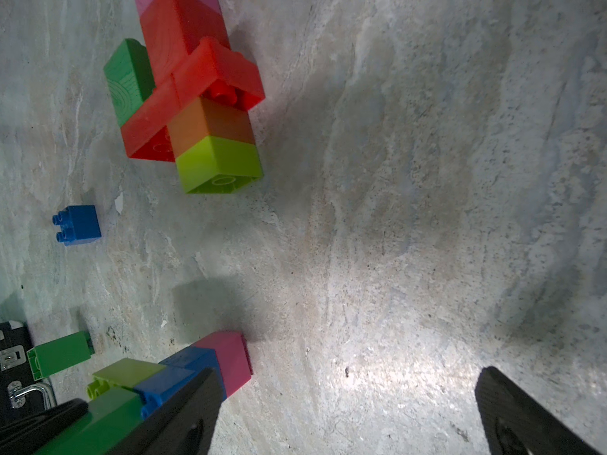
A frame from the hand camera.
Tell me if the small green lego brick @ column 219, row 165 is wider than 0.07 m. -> no
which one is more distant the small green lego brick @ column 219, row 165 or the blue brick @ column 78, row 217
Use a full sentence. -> Between the blue brick @ column 78, row 217 and the small green lego brick @ column 219, row 165, the one that lies farther from the camera is the blue brick.
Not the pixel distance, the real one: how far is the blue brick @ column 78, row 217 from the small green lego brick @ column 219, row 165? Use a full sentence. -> The direct distance between the blue brick @ column 78, row 217 and the small green lego brick @ column 219, row 165 works out to 0.229 m.
